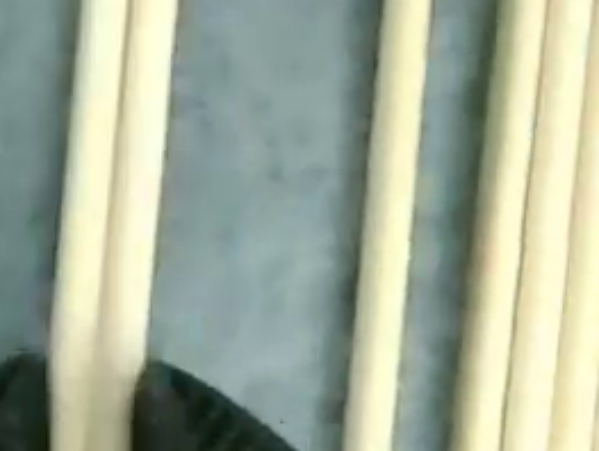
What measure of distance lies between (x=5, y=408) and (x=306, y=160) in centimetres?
5.8

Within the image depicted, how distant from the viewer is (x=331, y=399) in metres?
0.15

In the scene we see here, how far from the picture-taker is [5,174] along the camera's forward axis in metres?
0.14

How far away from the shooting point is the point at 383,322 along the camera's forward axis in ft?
0.49

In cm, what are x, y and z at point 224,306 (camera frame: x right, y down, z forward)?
(-1.1, 1.2, 14.6)

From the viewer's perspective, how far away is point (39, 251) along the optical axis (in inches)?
5.48

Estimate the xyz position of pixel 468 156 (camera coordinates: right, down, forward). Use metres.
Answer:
(0.025, -0.010, 0.156)

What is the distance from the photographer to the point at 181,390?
0.12 m

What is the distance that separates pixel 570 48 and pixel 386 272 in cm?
4.4

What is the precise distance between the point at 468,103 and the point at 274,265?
0.124 feet

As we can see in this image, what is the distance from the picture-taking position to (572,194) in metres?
0.16

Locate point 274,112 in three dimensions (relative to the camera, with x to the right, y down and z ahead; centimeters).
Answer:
(-0.4, -1.6, 14.8)

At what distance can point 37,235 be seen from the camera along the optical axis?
0.14m

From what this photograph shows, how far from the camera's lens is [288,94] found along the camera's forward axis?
0.15m

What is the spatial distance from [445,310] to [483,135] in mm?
26

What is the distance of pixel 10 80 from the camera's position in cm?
13.8

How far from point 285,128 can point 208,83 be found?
1.3 centimetres
